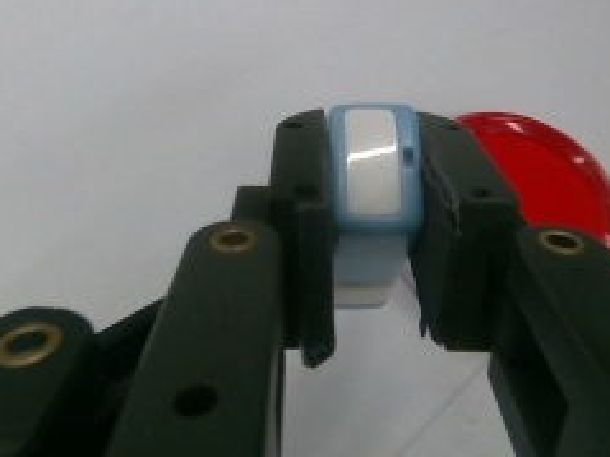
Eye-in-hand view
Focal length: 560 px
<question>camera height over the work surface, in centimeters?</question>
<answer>17.3 cm</answer>
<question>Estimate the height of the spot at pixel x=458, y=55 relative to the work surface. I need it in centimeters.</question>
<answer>0.0 cm</answer>
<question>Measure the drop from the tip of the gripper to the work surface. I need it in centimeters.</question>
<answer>7.8 cm</answer>
